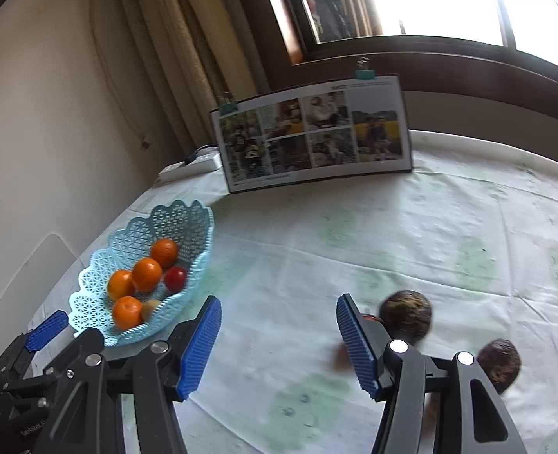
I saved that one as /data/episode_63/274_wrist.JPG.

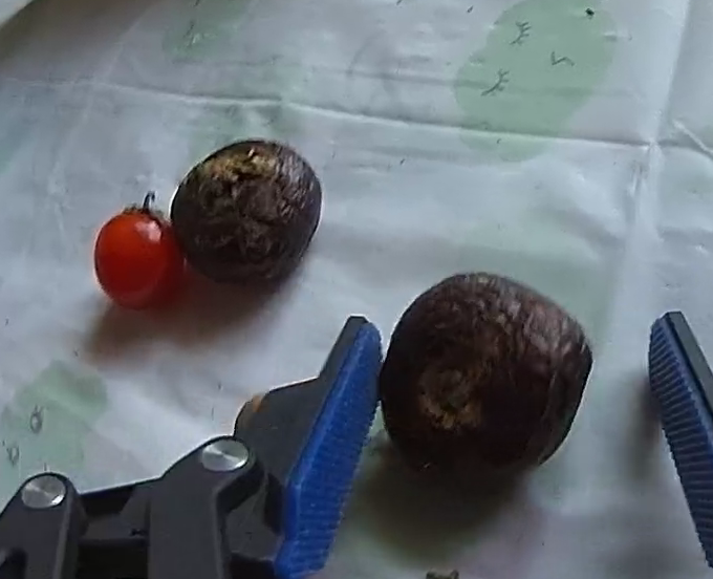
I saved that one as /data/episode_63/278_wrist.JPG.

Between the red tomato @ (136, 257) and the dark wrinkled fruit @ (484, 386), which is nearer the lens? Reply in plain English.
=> the dark wrinkled fruit
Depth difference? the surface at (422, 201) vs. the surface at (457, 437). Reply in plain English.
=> Roughly 0.052 m farther from the camera.
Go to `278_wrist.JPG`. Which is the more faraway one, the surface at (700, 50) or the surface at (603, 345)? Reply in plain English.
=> The surface at (700, 50) is the more distant one.
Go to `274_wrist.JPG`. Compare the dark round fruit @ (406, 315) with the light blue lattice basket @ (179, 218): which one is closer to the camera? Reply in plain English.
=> The dark round fruit.
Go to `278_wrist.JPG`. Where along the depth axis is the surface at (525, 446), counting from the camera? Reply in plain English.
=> Close to 0.107 m.
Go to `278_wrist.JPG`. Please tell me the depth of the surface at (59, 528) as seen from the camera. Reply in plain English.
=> Roughly 0.074 m.
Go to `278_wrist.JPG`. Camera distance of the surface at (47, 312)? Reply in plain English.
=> It's about 0.199 m away.
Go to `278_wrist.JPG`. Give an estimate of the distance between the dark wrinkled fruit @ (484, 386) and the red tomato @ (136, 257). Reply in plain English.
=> About 0.102 m apart.
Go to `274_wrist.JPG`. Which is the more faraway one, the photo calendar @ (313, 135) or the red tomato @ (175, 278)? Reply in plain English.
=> The more distant is the photo calendar.
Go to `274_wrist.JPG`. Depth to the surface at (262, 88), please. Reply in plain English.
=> Looks like 0.743 m.
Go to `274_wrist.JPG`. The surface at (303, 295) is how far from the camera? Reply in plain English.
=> Estimated at 0.203 m.
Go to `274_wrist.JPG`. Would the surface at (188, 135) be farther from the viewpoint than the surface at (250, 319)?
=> Yes
